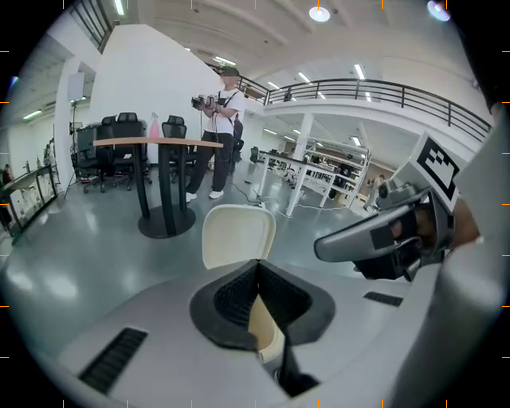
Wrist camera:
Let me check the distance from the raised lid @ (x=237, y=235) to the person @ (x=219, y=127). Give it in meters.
1.36 m
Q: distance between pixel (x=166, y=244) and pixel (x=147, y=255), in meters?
0.16 m
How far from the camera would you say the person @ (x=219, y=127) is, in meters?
1.20 m
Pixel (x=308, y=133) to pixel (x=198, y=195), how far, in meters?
3.61 m
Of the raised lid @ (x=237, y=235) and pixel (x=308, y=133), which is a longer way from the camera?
pixel (x=308, y=133)
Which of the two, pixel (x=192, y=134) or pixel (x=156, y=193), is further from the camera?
pixel (x=192, y=134)
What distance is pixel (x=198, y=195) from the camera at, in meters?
1.59 m
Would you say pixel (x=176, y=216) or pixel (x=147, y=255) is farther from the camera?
pixel (x=176, y=216)
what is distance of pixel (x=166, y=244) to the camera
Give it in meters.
0.77 m
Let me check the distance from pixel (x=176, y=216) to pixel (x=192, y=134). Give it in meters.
2.28 m
